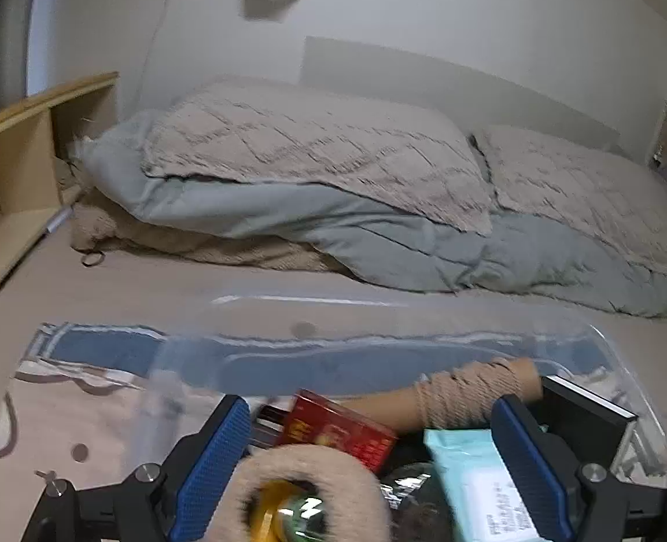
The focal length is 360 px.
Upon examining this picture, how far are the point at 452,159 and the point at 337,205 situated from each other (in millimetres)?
253

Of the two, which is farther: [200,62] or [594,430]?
[200,62]

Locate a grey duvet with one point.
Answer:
[399,244]

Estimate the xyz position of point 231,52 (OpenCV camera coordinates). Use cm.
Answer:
(-29.7, -61.3, 82.8)

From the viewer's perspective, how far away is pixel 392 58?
0.864 m

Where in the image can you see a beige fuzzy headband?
(308,534)

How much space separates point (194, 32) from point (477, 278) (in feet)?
3.207

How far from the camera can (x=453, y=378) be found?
0.282 meters

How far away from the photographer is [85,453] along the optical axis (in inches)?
11.65

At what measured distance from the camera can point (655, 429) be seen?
7.11 inches

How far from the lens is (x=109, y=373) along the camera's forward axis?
0.372 meters

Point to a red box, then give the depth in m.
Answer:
(336, 432), 0.257 m

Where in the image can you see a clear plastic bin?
(308,303)

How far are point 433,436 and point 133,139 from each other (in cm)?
69.0

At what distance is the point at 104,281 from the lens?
541mm

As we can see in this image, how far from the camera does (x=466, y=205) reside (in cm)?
64.6

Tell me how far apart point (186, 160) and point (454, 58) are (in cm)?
79.2

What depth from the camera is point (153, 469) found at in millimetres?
72

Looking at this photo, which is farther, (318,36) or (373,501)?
(318,36)

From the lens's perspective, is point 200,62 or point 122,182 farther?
point 200,62

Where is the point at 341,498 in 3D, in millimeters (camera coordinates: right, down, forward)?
(2, 140, 188)
